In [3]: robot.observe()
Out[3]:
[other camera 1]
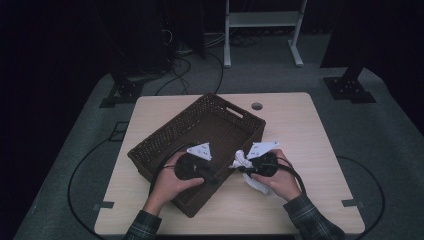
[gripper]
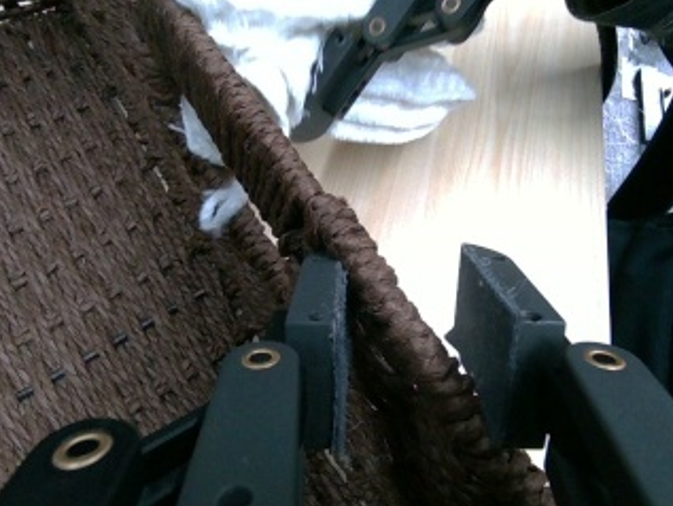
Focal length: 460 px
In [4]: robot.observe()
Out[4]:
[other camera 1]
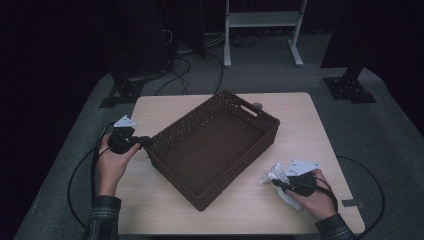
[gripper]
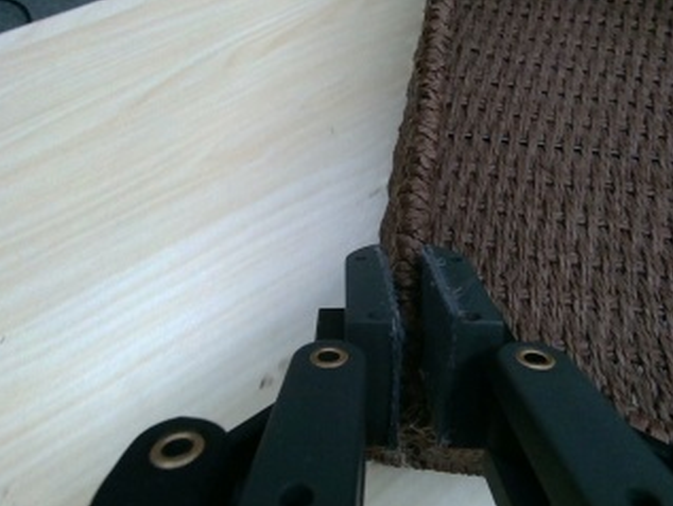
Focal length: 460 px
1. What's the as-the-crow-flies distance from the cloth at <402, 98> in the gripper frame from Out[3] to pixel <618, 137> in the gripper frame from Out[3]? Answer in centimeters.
approximately 131.7 centimetres
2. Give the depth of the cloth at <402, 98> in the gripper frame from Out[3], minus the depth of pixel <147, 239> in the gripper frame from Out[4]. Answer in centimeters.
-7.4 centimetres
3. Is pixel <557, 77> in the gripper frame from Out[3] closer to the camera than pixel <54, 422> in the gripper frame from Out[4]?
no
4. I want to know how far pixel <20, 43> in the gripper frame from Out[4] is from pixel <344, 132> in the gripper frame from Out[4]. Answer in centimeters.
approximately 24.1 centimetres
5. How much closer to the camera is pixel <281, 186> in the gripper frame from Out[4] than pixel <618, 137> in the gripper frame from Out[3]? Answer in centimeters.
95.8 centimetres
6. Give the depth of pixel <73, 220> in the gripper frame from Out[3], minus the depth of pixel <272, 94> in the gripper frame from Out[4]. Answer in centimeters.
-9.2 centimetres
